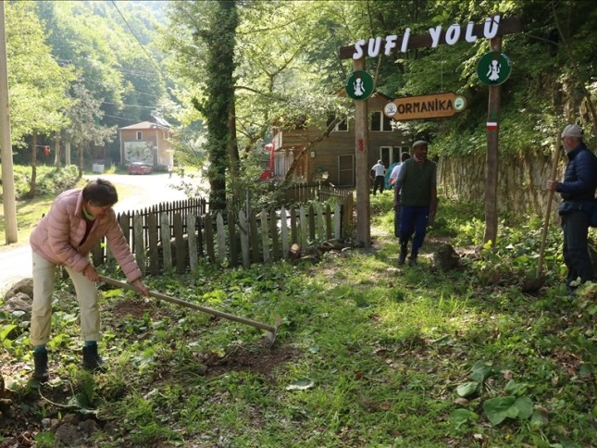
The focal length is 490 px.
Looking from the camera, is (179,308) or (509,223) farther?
(509,223)

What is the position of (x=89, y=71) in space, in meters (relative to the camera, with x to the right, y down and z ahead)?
(-29.01, -21.11, 67.54)

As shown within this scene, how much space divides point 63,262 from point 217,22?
10.9 meters

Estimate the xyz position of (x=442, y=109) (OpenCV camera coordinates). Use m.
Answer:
(2.29, -1.82, 7.90)

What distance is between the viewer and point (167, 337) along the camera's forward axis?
196 inches

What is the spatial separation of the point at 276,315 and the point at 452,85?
34.2ft

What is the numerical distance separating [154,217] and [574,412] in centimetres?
684

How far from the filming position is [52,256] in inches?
154

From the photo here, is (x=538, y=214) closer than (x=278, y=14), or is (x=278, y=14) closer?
(x=538, y=214)

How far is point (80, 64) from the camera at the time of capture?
222ft

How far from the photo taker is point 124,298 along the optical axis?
6.37 metres

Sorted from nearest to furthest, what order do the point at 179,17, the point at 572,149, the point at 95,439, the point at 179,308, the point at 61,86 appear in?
the point at 95,439 → the point at 572,149 → the point at 179,308 → the point at 179,17 → the point at 61,86

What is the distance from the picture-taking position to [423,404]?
11.4ft

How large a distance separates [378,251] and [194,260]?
3175 millimetres

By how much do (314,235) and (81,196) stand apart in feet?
19.5

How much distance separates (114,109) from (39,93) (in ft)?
176

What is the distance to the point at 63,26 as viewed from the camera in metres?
68.2

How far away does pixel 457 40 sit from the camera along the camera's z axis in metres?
7.31

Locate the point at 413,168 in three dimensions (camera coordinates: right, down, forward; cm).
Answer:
(162, -78, 702)

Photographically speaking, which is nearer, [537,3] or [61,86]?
[537,3]

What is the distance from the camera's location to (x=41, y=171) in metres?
40.7

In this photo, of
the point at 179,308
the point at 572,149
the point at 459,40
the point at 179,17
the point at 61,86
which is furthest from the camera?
the point at 61,86

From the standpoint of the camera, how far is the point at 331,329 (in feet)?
16.0
